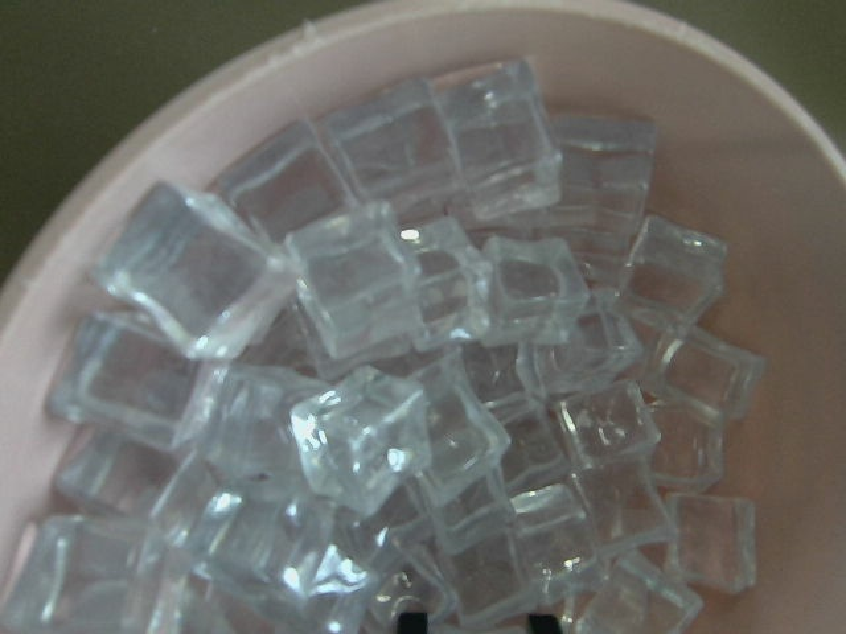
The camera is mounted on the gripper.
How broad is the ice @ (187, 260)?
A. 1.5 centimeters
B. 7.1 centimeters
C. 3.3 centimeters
C. 3.3 centimeters
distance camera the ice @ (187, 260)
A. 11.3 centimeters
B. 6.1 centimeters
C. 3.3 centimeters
A. 11.3 centimeters
